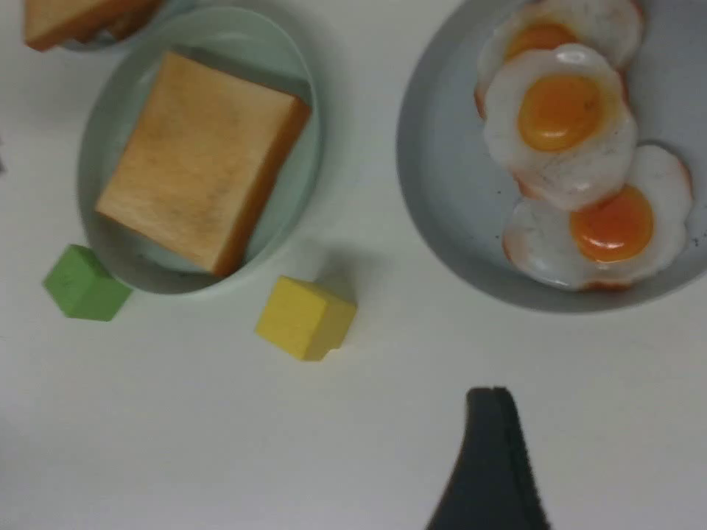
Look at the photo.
range to the spot at (115, 96) ... 48.4 centimeters
the spot at (515, 315) depth ... 33.9 centimeters
Euclidean the spot at (311, 498)–the spot at (537, 188) ... 21.0 centimeters
the spot at (399, 466) distance from lens ... 35.4 centimeters
line length the spot at (115, 96) to the spot at (515, 315) ... 32.3 centimeters
